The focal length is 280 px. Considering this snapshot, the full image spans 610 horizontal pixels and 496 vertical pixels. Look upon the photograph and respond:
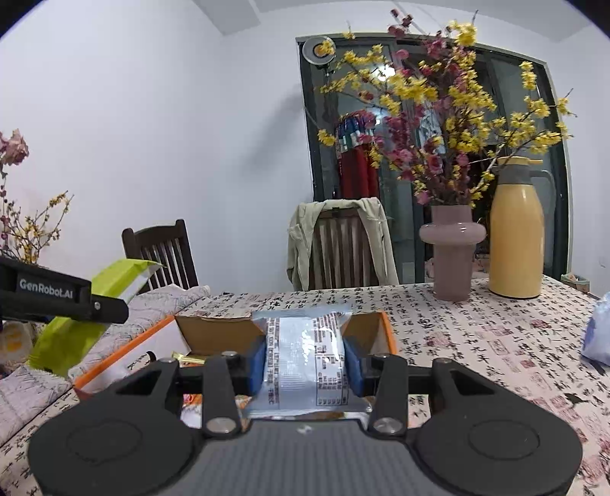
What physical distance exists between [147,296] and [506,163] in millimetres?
952

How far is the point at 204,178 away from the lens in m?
1.51

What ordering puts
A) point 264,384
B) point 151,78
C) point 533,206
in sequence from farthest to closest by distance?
point 151,78 → point 533,206 → point 264,384

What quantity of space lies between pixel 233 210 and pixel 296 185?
472 mm

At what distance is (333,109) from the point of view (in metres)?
1.80

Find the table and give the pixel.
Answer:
(476,335)

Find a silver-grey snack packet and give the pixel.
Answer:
[305, 355]

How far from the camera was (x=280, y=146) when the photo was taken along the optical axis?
1848 millimetres

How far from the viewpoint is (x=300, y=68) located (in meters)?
1.76

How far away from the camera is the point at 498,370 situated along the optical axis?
29.0 cm

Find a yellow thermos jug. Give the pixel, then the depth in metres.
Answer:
(516, 232), 0.472 metres

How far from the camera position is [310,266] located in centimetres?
145.7

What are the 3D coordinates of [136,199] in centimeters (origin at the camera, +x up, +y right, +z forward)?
(30.4, -67.8, 95.9)

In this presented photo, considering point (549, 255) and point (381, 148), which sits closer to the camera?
point (381, 148)

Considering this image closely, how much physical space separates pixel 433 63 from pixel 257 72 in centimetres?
174.0

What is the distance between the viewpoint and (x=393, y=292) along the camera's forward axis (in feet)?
2.12

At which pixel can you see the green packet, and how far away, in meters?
(72, 339), 0.139 meters

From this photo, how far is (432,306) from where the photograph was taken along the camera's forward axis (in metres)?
0.53

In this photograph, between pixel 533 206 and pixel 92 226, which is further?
pixel 92 226

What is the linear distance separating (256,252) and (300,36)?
70.28 inches

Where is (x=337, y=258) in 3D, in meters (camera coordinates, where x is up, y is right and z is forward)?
(0.085, 0.159, 1.437)
